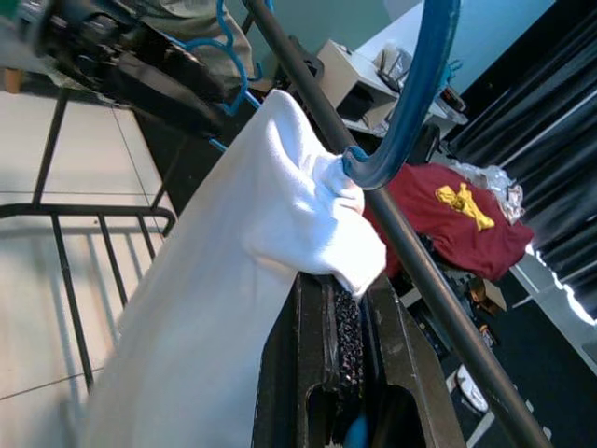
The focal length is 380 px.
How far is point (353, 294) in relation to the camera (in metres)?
0.080

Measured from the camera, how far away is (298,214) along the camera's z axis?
0.096 m

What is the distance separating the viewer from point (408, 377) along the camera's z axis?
6.6 cm

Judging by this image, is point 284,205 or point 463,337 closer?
point 284,205

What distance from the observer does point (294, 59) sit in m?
0.349

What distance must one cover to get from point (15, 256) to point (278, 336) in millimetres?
1141

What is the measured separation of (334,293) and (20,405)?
102.0cm

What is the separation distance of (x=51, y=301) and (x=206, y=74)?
913 mm

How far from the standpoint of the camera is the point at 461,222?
1391mm

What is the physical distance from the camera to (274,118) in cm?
13.9

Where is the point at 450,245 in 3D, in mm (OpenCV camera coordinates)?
(532, 84, 1317)

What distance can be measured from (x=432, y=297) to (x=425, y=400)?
0.210m

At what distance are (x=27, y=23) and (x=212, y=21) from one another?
0.376m

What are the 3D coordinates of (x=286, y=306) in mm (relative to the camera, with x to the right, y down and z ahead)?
(-2, 18, 79)

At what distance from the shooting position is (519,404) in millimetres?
230

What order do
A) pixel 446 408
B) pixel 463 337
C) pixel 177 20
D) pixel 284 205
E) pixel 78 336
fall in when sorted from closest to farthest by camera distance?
pixel 446 408, pixel 284 205, pixel 463 337, pixel 177 20, pixel 78 336

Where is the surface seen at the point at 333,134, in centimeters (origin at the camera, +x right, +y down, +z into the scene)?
(2.9, -7.0, 30.8)

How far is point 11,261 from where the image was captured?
3.101 feet

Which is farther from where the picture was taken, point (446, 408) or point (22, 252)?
point (22, 252)

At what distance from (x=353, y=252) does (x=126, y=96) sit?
19.8 cm

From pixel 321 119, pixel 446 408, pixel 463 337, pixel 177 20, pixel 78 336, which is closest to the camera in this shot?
pixel 446 408

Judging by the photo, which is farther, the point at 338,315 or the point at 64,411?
the point at 64,411

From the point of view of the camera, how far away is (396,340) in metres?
0.073
